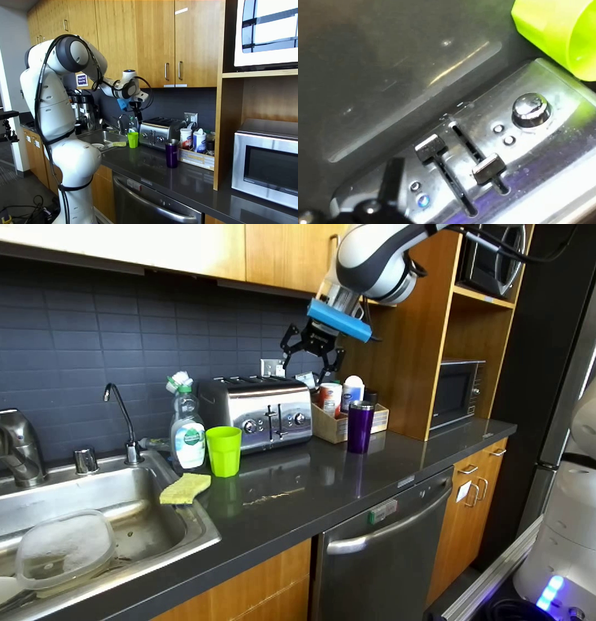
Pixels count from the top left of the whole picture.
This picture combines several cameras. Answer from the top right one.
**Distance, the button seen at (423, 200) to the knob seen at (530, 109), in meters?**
about 0.132 m

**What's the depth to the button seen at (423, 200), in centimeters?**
about 34.6 cm

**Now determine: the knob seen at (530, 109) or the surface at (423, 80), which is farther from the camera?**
the surface at (423, 80)

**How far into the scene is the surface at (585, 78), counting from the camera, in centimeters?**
about 35.4 cm

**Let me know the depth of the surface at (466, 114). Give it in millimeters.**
about 393 mm

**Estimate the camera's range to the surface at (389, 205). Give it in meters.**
about 0.116 m

